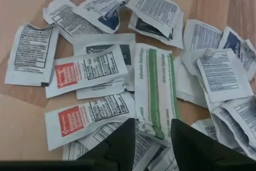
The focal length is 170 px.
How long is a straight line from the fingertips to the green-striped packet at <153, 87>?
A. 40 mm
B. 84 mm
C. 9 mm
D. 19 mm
A
